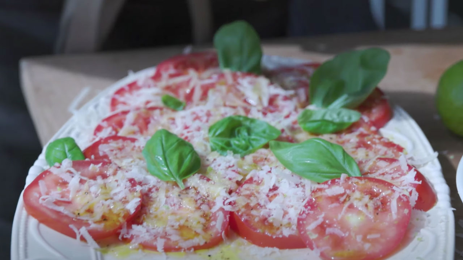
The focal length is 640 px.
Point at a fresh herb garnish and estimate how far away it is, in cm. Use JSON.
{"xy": [315, 159], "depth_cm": 43.5}
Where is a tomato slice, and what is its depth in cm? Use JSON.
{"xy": [83, 198], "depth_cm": 41.3}
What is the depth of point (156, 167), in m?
0.444
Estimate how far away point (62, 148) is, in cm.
45.9
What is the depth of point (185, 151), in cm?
45.1
